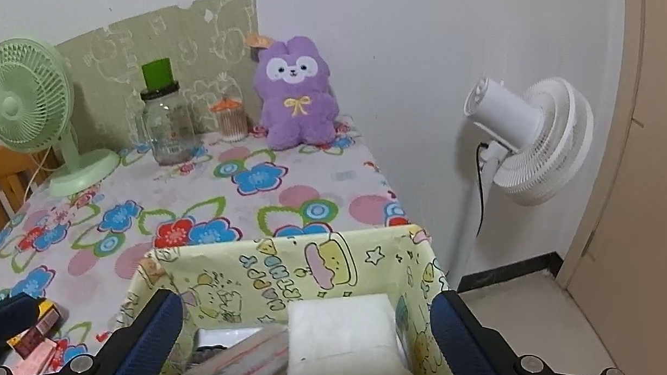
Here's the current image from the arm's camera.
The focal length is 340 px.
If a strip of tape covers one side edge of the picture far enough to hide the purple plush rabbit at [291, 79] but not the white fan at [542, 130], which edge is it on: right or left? left
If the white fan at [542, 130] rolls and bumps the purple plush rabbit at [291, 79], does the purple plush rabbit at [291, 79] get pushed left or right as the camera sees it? left
